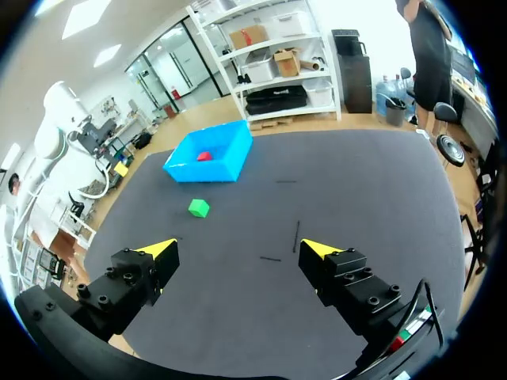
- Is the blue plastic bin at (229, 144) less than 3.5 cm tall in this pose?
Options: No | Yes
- No
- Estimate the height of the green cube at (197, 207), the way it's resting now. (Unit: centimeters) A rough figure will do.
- 3 cm
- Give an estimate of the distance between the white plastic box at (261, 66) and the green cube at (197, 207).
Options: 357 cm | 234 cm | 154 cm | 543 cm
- 154 cm
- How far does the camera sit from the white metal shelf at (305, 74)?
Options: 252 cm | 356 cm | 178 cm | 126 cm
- 126 cm
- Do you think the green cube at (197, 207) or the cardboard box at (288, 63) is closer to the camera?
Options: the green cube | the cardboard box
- the green cube
